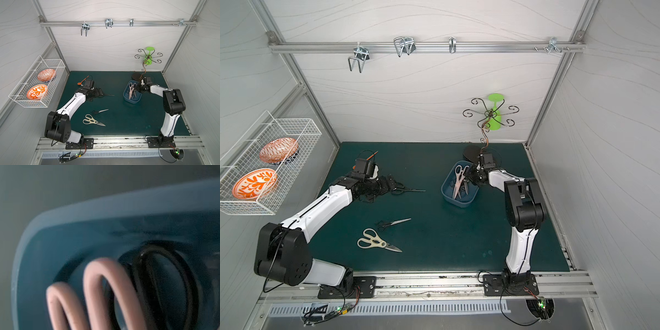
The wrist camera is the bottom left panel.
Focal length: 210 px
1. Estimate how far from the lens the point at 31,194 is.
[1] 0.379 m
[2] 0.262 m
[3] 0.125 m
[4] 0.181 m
[2] 0.262 m
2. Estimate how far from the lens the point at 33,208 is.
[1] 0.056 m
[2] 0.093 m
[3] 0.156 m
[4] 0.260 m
[4] 0.260 m
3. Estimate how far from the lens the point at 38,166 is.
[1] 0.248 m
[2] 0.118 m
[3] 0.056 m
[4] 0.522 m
[1] 0.248 m
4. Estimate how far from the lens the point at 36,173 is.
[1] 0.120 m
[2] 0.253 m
[2] 0.253 m
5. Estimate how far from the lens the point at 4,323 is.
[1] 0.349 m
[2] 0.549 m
[1] 0.349 m
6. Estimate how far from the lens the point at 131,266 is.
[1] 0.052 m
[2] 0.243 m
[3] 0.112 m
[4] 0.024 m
[3] 0.112 m
